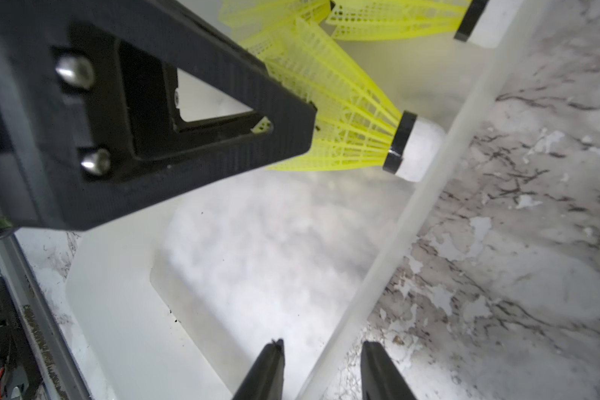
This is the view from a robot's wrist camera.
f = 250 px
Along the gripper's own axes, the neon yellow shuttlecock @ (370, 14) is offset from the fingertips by 23mm right, 112mm up and 73mm forward.
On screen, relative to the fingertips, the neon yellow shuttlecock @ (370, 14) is higher.
